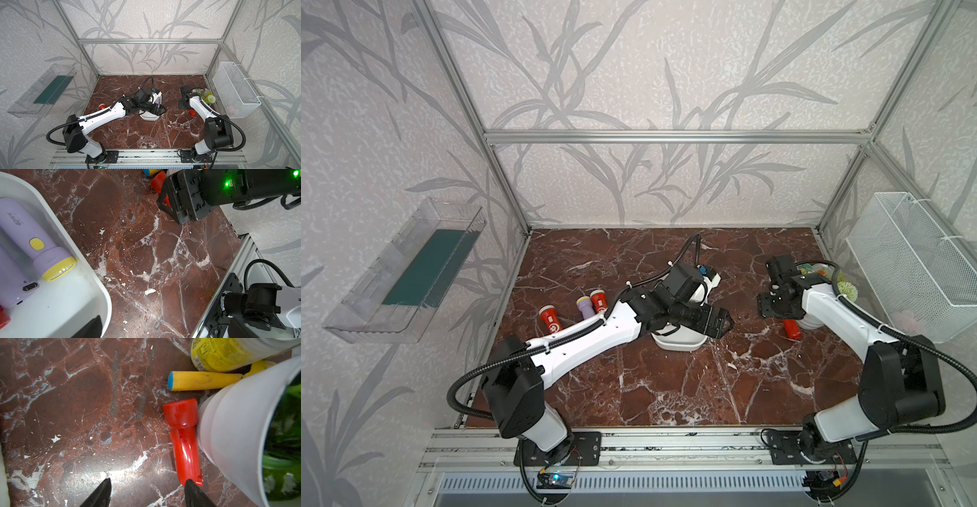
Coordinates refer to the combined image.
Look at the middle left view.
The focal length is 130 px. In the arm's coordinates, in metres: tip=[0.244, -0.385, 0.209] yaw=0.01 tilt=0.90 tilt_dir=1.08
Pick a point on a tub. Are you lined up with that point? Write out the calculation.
Tub: pixel (107, 306)
Spot straight below the gripper: (111, 303)
Error right in the image ~ -0.018 m
Error up in the image ~ 0.002 m
Image right, in the arm's axes = (cos(yaw), sin(yaw)) = (cos(0.01), sin(0.01)) = (1.000, 0.010)
Image up, in the arm's axes = (-sin(yaw), cos(yaw)) = (-0.010, 1.000)
Move = error right * image right + error up * image up = -0.018 * (1.000, 0.010) + 0.002 * (-0.010, 1.000) = (-0.018, 0.002) m
New position = tip + move = (0.244, -0.385) + (-0.018, 0.002) = (0.226, -0.383) m
Length of the move = sqrt((-0.018)**2 + 0.002**2) = 0.018 m
Lined up (within 0.02 m)? 0.018 < 0.02, so yes
